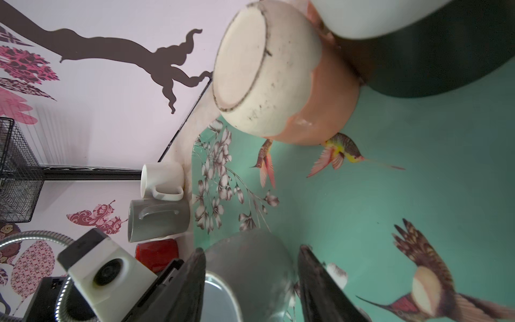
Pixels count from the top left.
L/R offset to the dark grey mug near 158,218 from the tips? Reply in plain English. Answer: Taken left-right from the claw, the dark grey mug near 158,218 is located 199 millimetres to the left.
Would moving the gripper 200 millimetres in its pointing direction leave it still before the handle near 169,197? Return a boolean. Answer: true
How close are the fingertips to the red mug near 156,253, distance-wise? Reply in plain English. Answer: The gap from the gripper tips to the red mug near 156,253 is around 445 millimetres.
What's the horizontal offset of the handle near 169,197 from the tool tip in this view? Reply in plain English. Answer: Laterally, the handle near 169,197 lies away from the gripper tips by 190 millimetres to the left.
gripper pushed 500 millimetres where it points... still short of the dark grey mug near 158,218? Return a boolean. Answer: false
